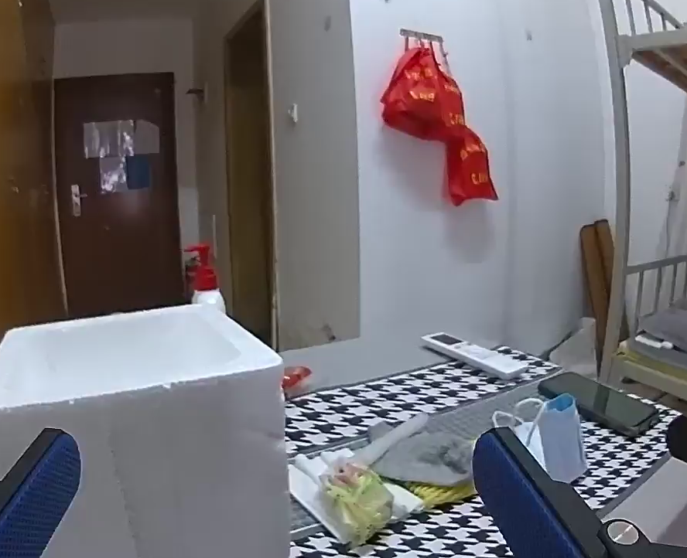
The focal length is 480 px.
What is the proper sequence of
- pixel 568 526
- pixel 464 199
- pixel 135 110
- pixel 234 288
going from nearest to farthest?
pixel 568 526 → pixel 464 199 → pixel 234 288 → pixel 135 110

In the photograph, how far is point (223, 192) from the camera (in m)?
3.084

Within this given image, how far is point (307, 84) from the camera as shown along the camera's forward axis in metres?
1.868

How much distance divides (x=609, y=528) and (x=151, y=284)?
4.085 meters

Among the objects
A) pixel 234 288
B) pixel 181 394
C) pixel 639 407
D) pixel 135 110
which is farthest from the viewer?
pixel 135 110

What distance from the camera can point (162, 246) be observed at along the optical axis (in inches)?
149.67

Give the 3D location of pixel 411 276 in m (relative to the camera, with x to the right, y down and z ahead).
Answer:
(0.253, -0.010, 1.770)

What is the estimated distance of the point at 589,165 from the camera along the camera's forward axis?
7.414 feet

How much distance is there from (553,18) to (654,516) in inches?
95.50

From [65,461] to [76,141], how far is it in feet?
13.147

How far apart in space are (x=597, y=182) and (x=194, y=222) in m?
3.105

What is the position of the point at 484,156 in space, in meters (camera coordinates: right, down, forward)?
(0.549, -0.465, 1.734)

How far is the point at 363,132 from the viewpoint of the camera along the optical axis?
62.37 inches

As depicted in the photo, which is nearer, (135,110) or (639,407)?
(639,407)

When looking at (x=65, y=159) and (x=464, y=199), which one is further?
(x=65, y=159)

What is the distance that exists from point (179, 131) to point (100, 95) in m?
0.751

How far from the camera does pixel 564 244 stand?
87.40 inches

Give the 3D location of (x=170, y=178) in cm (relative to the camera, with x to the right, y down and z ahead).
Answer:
(-143.1, -85.3, 375.1)

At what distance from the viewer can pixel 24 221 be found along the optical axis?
1.955 metres

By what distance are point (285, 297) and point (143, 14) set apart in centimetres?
283.1

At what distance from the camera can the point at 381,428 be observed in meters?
0.487

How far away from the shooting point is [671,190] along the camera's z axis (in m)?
1.985
